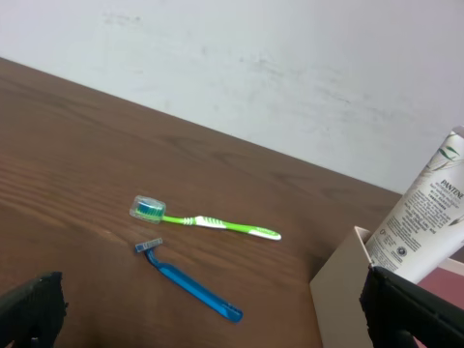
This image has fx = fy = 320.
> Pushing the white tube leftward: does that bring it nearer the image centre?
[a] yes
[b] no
[a]
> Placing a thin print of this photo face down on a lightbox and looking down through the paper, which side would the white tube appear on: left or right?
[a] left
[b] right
[a]
